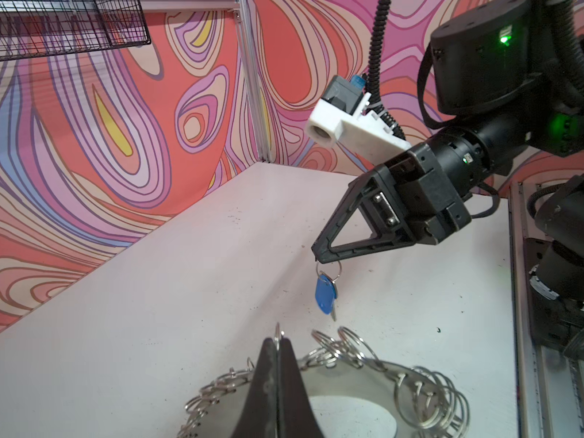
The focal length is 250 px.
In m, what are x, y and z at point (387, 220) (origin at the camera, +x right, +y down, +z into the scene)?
(0.079, 0.001, 0.210)

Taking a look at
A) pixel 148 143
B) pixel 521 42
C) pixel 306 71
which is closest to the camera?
pixel 521 42

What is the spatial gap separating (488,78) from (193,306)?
0.454 m

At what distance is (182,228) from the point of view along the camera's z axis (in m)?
0.617

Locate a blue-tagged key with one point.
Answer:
(325,294)

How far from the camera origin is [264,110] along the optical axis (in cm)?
87.1

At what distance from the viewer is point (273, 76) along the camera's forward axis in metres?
0.786

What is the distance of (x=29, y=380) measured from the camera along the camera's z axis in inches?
13.41

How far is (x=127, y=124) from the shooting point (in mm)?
554

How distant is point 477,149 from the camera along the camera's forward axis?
213mm

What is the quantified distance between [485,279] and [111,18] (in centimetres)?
79.5

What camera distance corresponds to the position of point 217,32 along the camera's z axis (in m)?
0.696

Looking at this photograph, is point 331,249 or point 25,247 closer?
point 331,249

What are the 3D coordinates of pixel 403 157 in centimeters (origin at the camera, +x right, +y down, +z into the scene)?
(8.7, -4.5, 19.9)

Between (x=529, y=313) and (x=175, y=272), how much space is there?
22.45 inches

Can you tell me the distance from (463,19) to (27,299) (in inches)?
30.54

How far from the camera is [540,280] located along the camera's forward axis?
0.361 meters

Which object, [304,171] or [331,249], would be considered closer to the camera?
[331,249]
